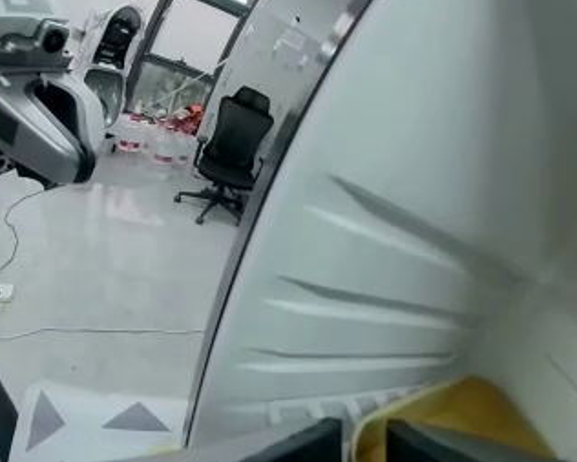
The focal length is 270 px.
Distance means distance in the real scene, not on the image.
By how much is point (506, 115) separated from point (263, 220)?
0.102m

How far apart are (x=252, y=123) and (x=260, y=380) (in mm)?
2872

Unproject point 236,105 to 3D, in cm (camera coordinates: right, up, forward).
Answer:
(-51.3, 118.1, 263.6)

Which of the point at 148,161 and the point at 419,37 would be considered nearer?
the point at 419,37

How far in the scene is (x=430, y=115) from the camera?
84 mm

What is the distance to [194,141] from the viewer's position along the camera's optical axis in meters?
3.001

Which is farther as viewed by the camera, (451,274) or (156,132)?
(156,132)

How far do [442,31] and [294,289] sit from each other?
103 mm

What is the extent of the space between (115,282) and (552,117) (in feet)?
6.197

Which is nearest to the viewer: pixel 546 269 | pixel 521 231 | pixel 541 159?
pixel 541 159

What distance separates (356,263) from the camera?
0.109 m

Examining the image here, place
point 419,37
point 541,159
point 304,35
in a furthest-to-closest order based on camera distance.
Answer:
point 304,35, point 541,159, point 419,37

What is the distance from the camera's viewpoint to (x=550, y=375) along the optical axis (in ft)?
0.404

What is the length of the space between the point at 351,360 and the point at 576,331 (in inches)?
6.53

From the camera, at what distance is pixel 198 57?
9.563 ft

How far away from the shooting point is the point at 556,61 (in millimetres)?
71

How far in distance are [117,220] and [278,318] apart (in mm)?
2384

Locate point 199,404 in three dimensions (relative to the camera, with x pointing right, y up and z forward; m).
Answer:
(-0.053, -0.091, 0.135)

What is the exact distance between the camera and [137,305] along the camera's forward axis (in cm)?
146.9

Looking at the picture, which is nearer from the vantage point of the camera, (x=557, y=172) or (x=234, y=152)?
(x=557, y=172)

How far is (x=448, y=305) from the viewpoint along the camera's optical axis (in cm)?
14.4

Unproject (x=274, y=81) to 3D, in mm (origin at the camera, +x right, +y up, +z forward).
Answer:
(-194, 1588, 2915)

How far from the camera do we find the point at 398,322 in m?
0.138
